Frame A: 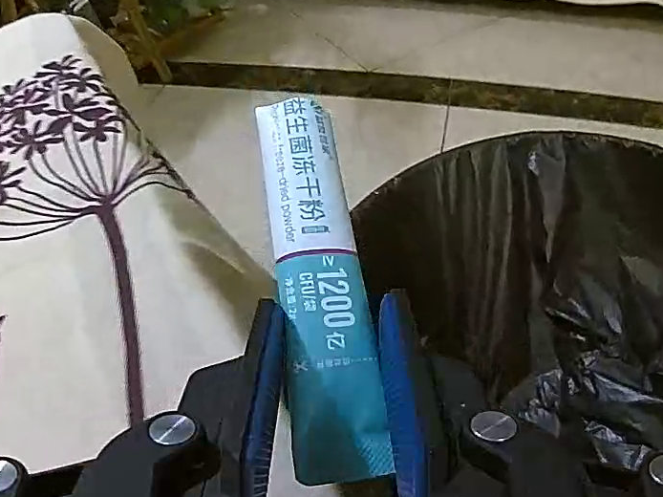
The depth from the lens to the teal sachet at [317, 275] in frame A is 125 millimetres.
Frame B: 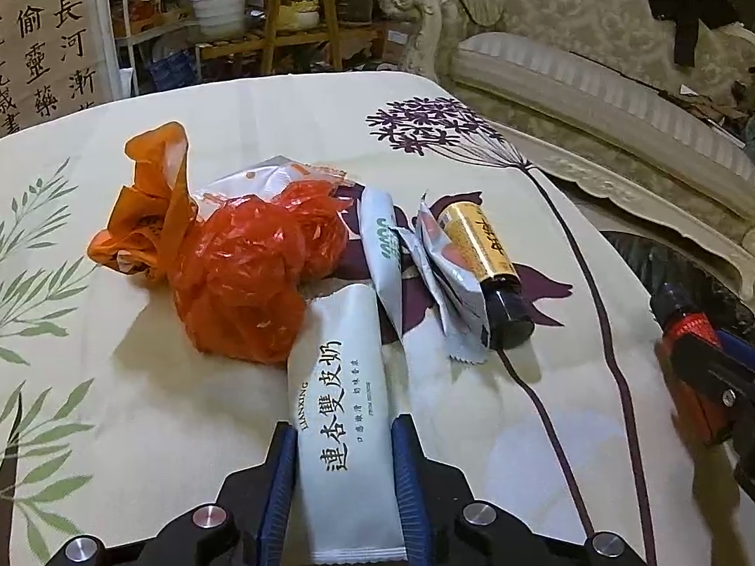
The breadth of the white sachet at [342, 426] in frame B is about 27 millimetres.
